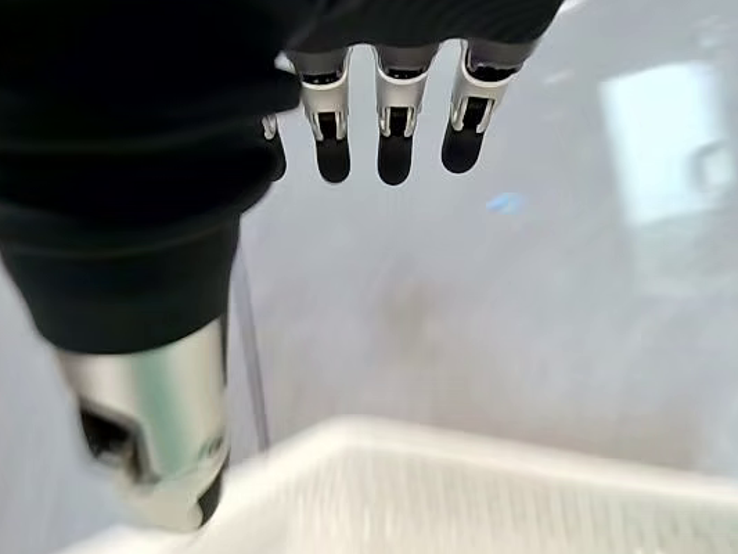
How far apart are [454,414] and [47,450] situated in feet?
1.689

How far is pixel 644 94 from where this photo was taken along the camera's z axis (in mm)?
399

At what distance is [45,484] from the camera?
1.817 ft

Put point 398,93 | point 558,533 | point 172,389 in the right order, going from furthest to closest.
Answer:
point 558,533
point 398,93
point 172,389

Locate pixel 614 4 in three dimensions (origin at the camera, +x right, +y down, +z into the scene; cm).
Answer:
(21.9, -24.3, 40.3)

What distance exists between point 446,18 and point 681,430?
1.448 ft

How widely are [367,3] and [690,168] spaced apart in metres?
0.424

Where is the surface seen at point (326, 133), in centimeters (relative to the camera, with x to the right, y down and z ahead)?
(-1.6, -5.3, 16.1)

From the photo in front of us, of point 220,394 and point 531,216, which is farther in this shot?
point 531,216

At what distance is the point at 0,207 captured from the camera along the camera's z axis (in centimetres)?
4.5

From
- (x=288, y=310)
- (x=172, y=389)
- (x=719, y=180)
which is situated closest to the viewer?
(x=172, y=389)

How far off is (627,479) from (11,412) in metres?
0.692

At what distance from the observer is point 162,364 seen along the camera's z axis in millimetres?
66

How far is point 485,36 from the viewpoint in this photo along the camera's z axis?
9.2 centimetres

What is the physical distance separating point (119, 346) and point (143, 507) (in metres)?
0.044

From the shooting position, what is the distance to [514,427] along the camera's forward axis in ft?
1.408

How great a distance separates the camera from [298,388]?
49.1 cm

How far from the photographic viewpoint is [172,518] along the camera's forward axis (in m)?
0.091

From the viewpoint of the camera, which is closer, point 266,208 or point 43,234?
point 43,234

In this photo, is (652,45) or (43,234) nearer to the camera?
(43,234)

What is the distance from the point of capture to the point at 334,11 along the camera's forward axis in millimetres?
70

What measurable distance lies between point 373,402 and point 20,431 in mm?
476

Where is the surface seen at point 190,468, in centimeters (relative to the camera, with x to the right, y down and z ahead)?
(-3.4, 3.6, 8.2)
